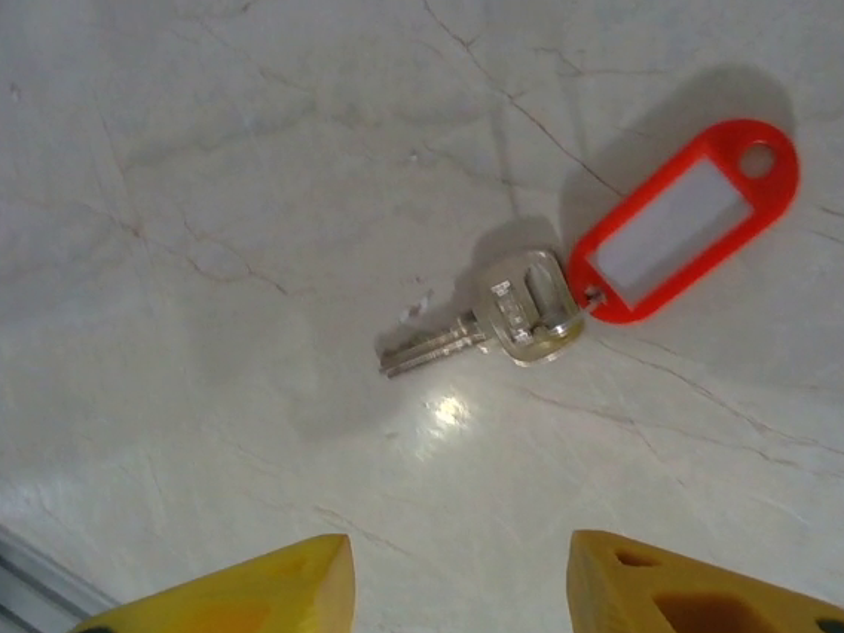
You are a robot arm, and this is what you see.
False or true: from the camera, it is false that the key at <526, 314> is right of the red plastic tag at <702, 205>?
true
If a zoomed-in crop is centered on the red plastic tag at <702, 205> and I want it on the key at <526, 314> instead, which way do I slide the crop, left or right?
left
